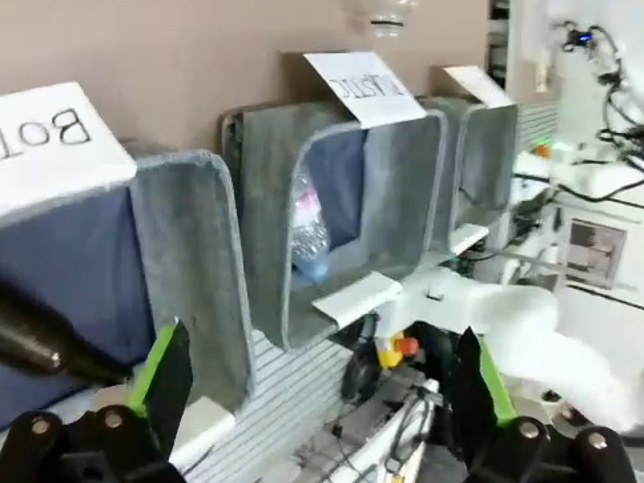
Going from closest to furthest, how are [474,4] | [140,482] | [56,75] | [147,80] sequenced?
[140,482]
[56,75]
[147,80]
[474,4]

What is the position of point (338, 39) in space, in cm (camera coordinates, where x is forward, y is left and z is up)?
(53.0, -2.2, 23.5)

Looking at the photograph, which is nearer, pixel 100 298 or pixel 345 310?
pixel 100 298

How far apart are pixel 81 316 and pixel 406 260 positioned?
43.2cm

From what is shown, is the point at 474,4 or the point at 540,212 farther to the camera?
the point at 540,212

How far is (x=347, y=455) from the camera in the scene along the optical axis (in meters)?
1.035

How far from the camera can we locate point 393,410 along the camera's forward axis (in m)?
1.205

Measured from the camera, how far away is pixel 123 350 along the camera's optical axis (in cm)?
39.8

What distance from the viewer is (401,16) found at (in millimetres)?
515

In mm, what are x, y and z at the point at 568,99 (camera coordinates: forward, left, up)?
(2643, -1546, 863)

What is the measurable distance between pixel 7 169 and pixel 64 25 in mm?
129

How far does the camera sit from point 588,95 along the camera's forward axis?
8.424 feet

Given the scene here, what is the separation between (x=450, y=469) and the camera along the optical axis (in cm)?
300.1

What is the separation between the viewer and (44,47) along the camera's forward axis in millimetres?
278

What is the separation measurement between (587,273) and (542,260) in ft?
1.390

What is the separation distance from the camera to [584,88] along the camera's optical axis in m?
2.566

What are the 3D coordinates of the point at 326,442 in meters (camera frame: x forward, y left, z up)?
(1.076, -0.016, -0.474)

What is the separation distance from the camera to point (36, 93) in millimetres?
270

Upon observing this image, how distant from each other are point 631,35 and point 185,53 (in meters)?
3.199

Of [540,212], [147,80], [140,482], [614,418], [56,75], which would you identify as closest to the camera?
[140,482]

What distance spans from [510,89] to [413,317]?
1078 millimetres

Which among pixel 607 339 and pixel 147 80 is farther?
pixel 607 339

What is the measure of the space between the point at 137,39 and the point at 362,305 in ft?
1.220
